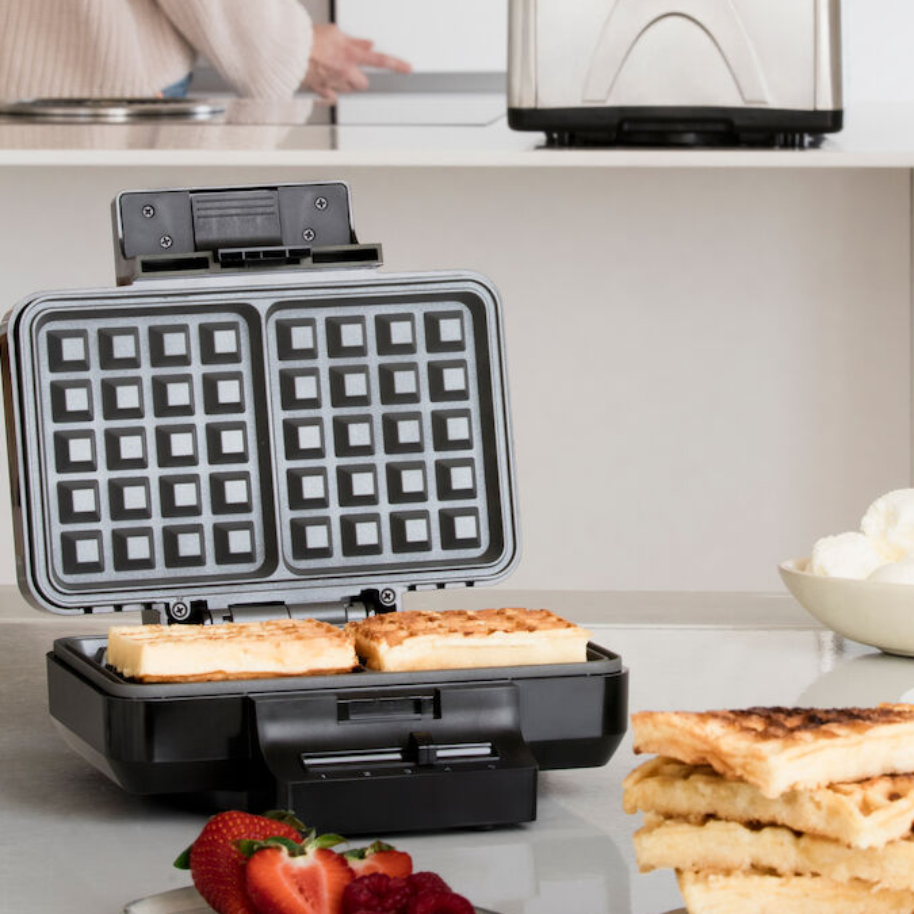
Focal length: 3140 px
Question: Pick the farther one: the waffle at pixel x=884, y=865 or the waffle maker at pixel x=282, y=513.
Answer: the waffle maker

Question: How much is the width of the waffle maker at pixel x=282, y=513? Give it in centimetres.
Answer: 26.5 centimetres

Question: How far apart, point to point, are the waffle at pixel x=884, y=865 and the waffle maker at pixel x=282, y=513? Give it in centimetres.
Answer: 54.4 centimetres

